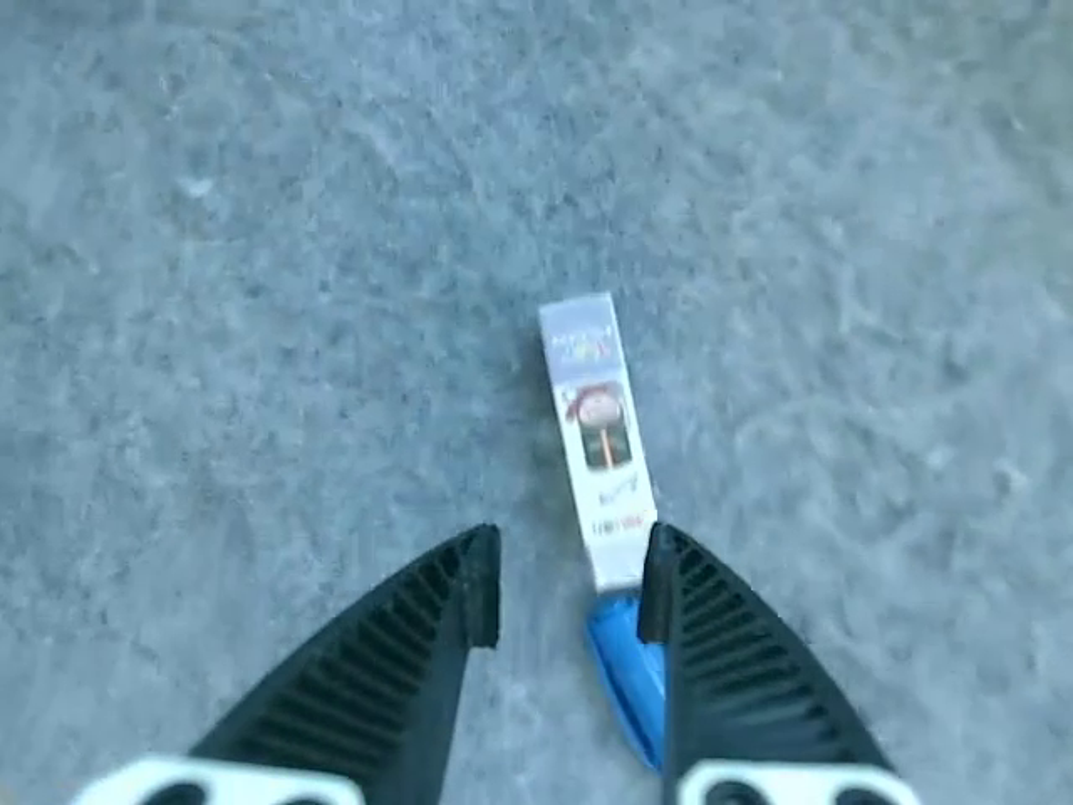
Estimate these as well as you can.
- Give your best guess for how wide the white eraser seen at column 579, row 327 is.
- 0.016 m.
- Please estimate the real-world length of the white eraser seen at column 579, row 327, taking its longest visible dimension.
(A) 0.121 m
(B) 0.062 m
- B
